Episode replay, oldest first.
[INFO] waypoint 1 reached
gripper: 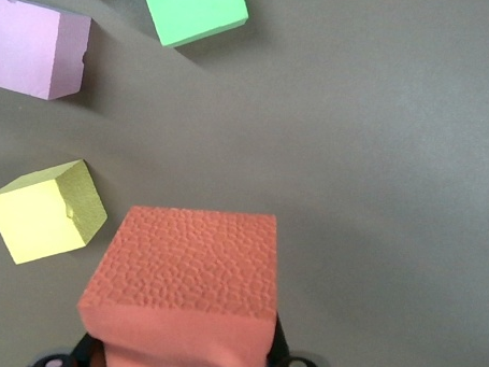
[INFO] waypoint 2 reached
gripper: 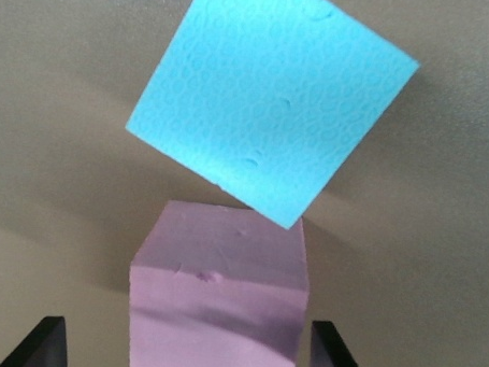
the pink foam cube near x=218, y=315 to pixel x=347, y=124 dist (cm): 7.8
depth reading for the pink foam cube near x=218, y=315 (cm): 14.6
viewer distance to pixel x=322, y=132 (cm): 11.8
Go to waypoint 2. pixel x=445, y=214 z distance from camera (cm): 18.8
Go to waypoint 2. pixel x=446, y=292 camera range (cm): 20.1
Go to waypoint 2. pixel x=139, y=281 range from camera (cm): 14.5
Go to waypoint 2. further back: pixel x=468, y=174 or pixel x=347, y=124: pixel x=468, y=174
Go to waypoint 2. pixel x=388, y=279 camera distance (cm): 20.1
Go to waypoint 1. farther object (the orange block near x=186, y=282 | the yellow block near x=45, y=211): yellow block
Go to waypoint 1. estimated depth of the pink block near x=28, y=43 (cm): 27.2
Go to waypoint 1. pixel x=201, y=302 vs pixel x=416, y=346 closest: pixel x=201, y=302
